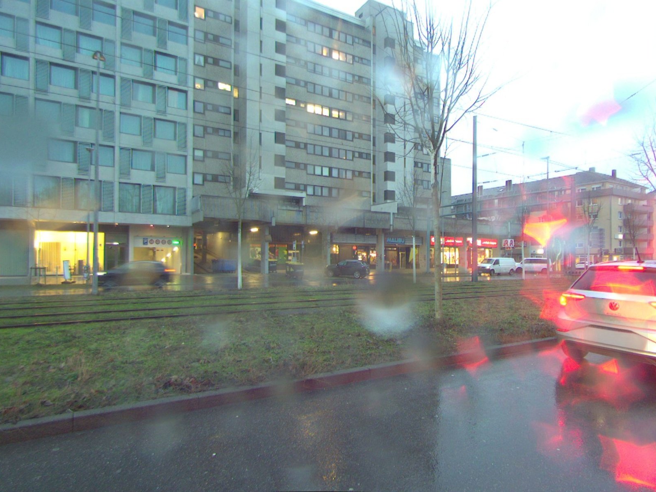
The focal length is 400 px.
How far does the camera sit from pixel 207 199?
1335 inches

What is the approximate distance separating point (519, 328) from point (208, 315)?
5.87 metres

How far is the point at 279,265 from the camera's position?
46.9 meters

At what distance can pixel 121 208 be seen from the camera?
109 feet

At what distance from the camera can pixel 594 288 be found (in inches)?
206

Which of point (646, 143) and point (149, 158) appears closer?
point (646, 143)

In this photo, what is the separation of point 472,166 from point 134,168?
1048 inches

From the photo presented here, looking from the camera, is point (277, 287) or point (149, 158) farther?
point (149, 158)

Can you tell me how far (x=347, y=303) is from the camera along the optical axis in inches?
405

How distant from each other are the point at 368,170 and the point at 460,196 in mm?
23134

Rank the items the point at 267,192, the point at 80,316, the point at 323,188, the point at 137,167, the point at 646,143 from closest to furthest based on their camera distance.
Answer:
the point at 80,316, the point at 646,143, the point at 137,167, the point at 267,192, the point at 323,188

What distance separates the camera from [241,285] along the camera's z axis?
55.7 feet

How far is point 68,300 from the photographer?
1074 centimetres

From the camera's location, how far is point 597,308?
17.2ft

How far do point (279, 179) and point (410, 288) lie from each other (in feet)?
123

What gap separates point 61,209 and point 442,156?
32.5 meters

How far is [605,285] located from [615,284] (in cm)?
12

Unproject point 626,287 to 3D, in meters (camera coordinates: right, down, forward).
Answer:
(3.66, 0.49, 5.00)

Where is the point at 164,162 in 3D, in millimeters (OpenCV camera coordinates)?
(-14274, -7023, 35032)

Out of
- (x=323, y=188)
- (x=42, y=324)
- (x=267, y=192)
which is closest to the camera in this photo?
(x=42, y=324)

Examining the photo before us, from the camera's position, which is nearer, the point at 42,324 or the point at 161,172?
the point at 42,324

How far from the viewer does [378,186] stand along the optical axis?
61263 millimetres

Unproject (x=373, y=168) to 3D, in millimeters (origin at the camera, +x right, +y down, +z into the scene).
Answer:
(6990, -11446, 62134)
